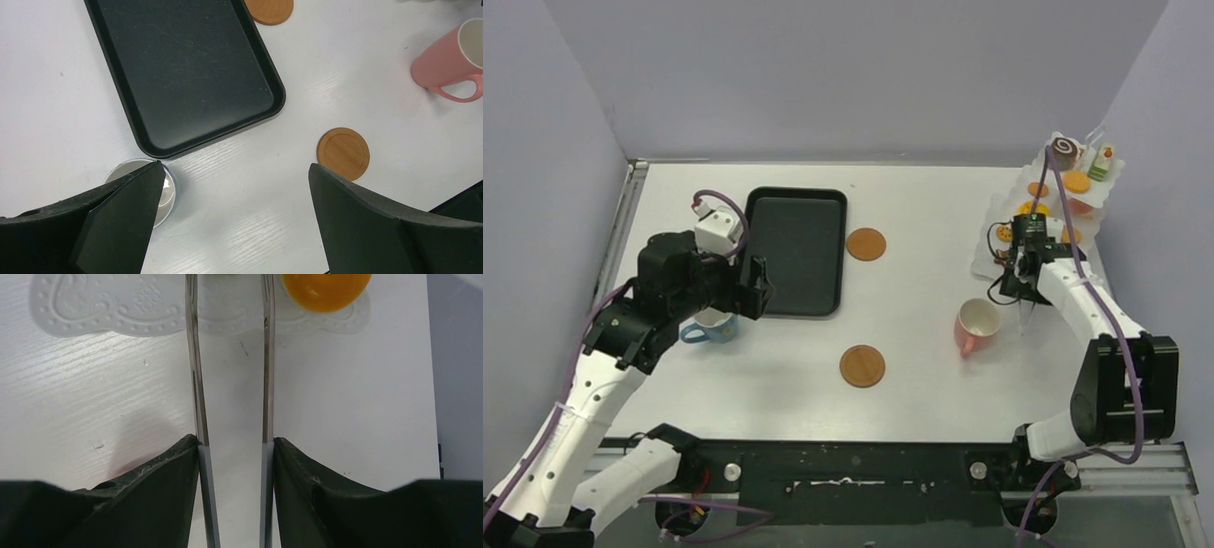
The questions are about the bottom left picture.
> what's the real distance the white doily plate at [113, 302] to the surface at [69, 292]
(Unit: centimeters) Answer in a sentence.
The distance of the white doily plate at [113, 302] from the surface at [69, 292] is about 2.8 centimeters.
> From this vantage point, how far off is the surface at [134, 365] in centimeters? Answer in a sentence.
From the lens, the surface at [134, 365] is about 19.9 centimeters away.
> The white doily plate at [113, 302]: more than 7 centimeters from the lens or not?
yes
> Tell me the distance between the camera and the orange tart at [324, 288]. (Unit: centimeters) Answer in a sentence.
From the lens, the orange tart at [324, 288] is about 17.8 centimeters away.
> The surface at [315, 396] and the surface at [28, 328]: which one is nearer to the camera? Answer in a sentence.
When the surface at [315, 396] and the surface at [28, 328] are compared by distance to the camera, the closer is the surface at [28, 328].
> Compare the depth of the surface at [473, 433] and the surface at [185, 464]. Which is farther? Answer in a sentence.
Of the surface at [473, 433] and the surface at [185, 464], the one with the larger depth is the surface at [473, 433].
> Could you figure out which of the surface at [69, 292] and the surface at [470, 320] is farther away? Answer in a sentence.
Of the surface at [69, 292] and the surface at [470, 320], the one sitting further away is the surface at [470, 320].
